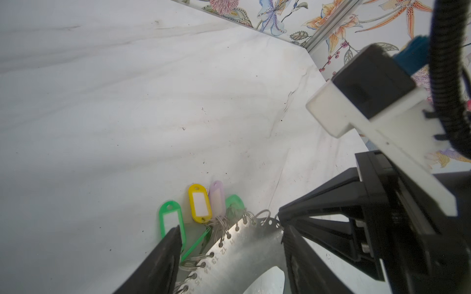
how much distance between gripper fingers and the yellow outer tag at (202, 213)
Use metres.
0.099
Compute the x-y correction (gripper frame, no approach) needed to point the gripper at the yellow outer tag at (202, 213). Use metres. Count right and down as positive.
(-0.033, 0.061)
